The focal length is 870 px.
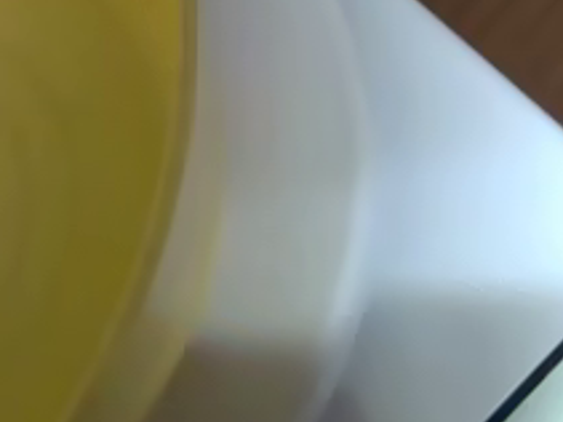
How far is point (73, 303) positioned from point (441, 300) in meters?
0.050

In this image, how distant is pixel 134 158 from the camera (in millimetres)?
118

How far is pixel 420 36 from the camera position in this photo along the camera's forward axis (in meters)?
0.138

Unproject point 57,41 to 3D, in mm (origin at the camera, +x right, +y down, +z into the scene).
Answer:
(-29, -22, 124)

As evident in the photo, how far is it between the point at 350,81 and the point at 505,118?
2.5cm

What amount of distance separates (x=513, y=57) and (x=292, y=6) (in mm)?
49

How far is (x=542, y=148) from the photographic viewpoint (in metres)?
0.129

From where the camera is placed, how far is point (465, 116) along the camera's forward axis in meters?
0.132

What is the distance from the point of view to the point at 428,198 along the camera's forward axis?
0.129 m

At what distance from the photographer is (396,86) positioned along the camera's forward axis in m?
0.136

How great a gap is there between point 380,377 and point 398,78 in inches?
1.82

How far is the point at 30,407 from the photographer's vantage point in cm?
11.6

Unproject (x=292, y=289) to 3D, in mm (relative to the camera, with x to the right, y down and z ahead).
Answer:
(2, 11, 118)

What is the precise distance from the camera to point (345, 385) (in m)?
0.124

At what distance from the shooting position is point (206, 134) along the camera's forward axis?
120 millimetres

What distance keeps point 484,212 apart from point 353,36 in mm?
35

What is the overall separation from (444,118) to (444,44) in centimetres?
1.3

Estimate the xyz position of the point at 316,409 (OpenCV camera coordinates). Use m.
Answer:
(0.005, 0.028, 0.120)
